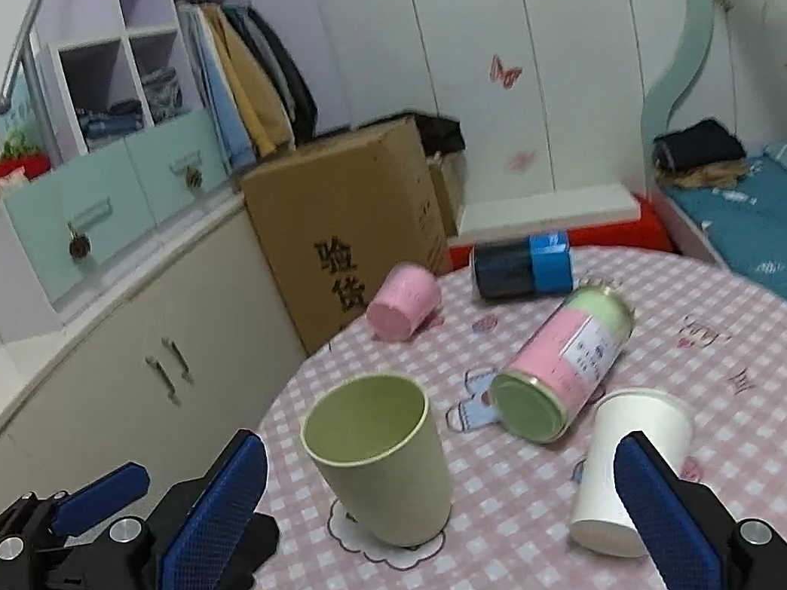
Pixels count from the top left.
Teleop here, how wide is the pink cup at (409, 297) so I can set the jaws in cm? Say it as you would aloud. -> six centimetres
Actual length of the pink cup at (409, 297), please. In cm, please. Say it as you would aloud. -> nine centimetres
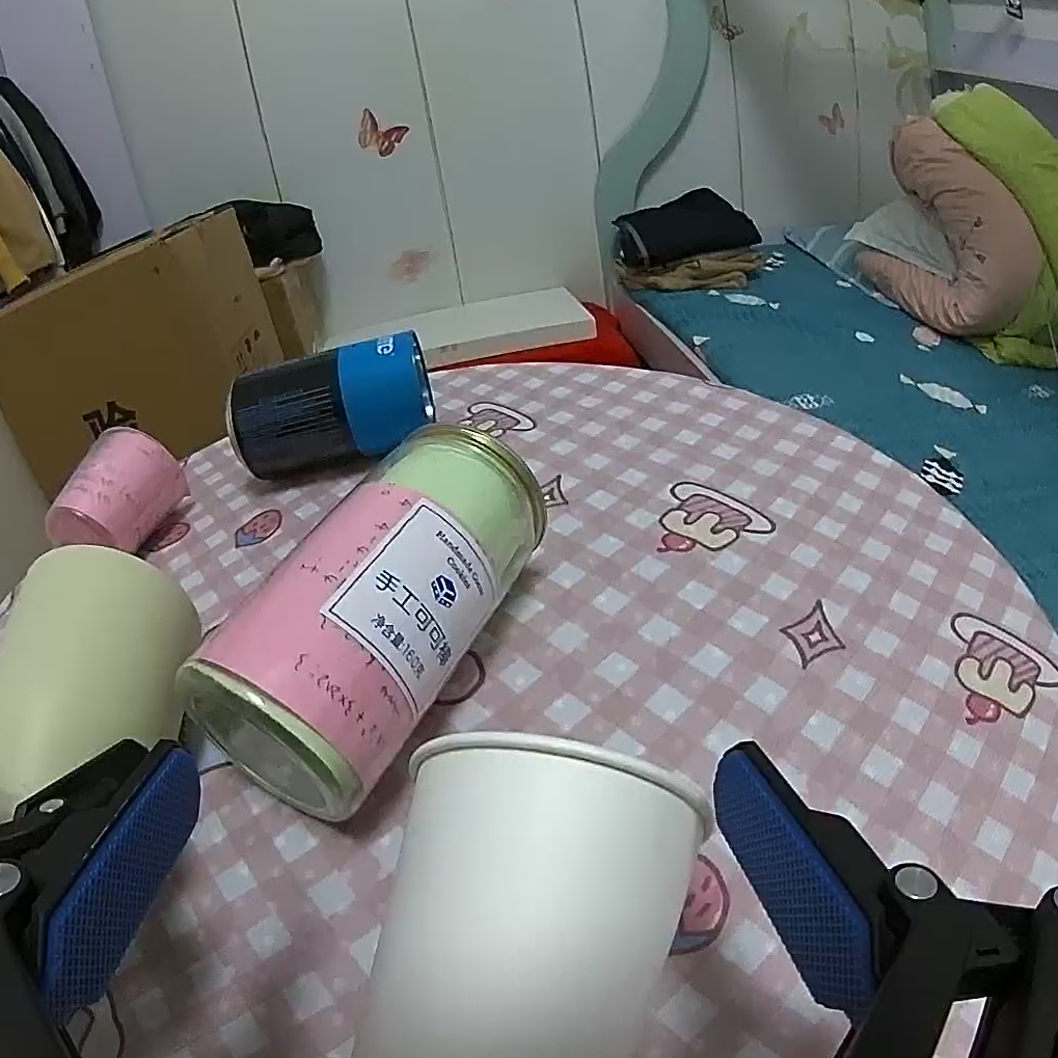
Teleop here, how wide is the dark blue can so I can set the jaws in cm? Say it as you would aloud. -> six centimetres
